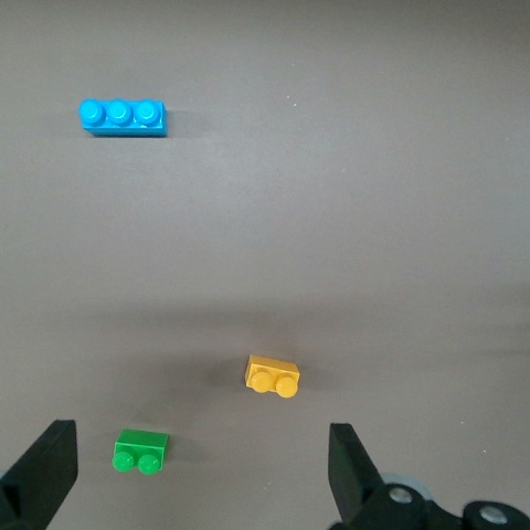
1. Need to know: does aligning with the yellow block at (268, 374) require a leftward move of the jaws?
nope
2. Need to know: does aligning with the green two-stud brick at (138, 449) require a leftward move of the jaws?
yep
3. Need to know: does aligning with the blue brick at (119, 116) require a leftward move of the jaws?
yep
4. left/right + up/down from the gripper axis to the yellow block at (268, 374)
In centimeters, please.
right by 5.5 centimeters; down by 9.8 centimeters
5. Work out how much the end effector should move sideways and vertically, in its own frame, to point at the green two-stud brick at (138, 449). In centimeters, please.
left by 10.7 centimeters; down by 19.5 centimeters
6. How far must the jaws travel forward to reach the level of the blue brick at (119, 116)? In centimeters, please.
approximately 33.4 centimeters
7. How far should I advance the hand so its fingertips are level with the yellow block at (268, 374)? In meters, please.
approximately 0.353 meters
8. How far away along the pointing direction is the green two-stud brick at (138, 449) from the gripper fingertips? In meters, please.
approximately 0.353 meters
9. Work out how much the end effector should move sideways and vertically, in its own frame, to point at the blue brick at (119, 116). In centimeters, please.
left by 11.6 centimeters; up by 20.6 centimeters
